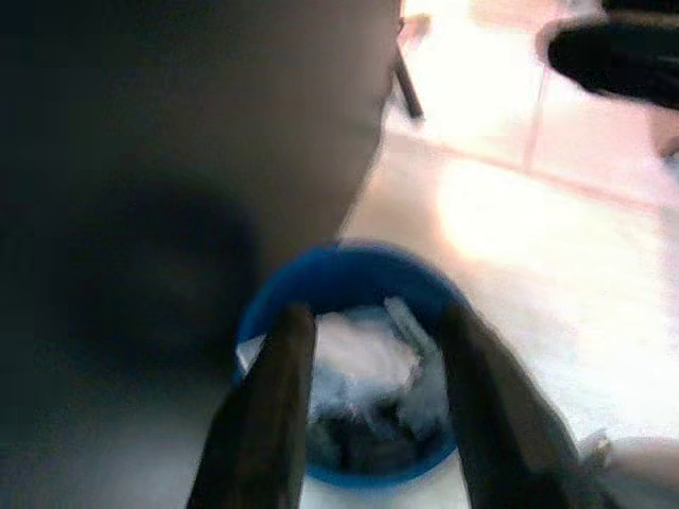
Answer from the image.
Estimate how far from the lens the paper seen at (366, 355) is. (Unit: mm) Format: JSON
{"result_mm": 482}
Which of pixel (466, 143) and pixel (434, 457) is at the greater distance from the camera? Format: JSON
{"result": "pixel (466, 143)"}
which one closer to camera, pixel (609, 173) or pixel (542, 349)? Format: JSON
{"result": "pixel (542, 349)"}
